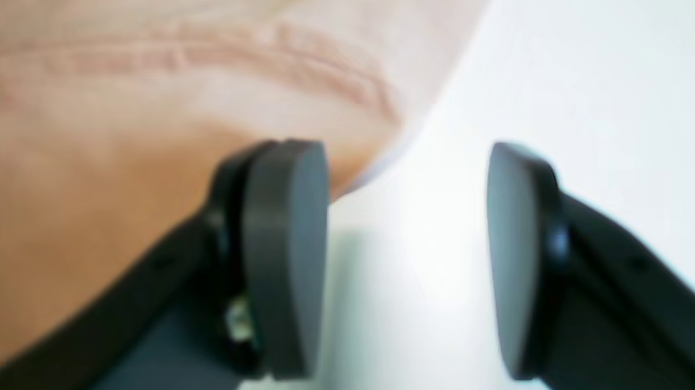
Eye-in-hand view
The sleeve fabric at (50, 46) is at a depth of 7in.
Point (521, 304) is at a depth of 4in.
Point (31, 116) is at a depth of 7in.
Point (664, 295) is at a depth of 3in.
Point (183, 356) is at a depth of 3in.
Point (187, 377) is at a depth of 3in.
